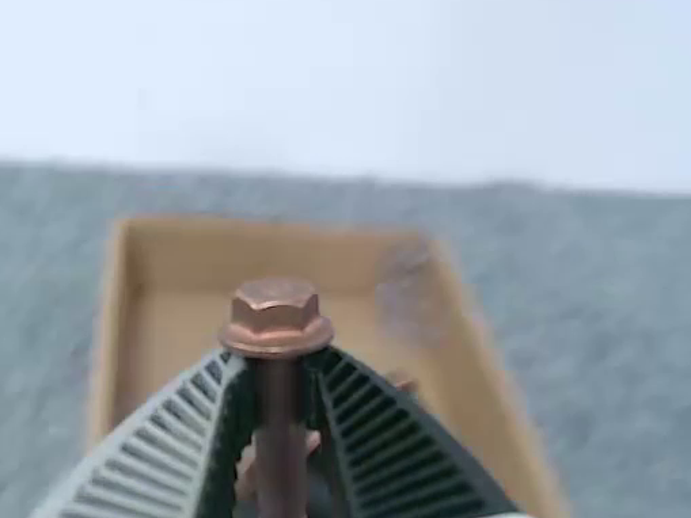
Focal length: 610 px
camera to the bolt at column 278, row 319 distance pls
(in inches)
4.3 inches
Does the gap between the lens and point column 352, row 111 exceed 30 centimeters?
yep
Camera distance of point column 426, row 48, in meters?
0.360 meters
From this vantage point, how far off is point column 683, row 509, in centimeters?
25.4 centimeters
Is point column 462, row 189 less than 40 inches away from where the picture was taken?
yep
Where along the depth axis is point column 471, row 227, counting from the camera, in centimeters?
39.3 centimeters
